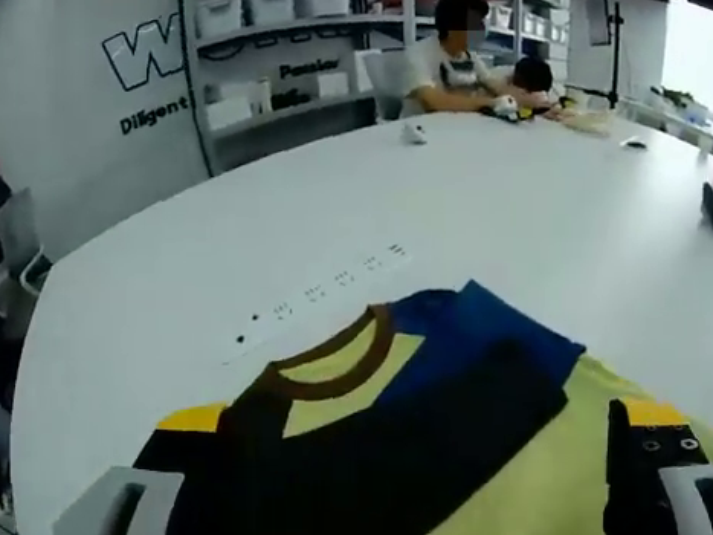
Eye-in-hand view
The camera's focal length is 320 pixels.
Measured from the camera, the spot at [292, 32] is 203 cm away.
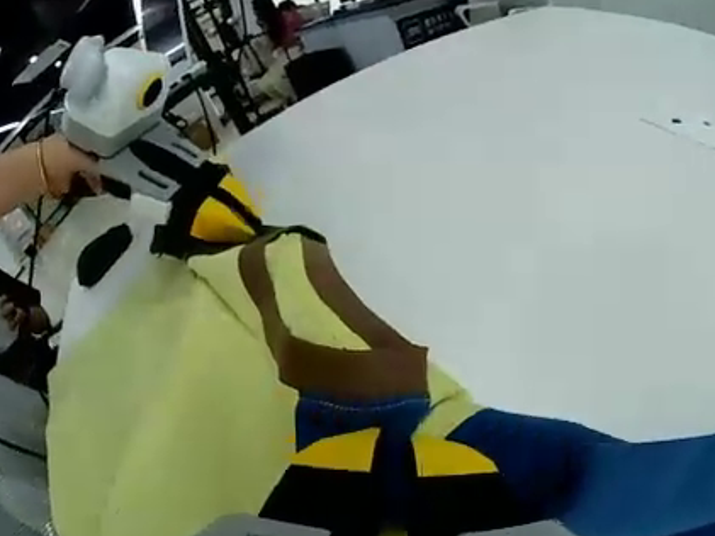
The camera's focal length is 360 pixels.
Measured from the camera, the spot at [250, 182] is 36 cm away.
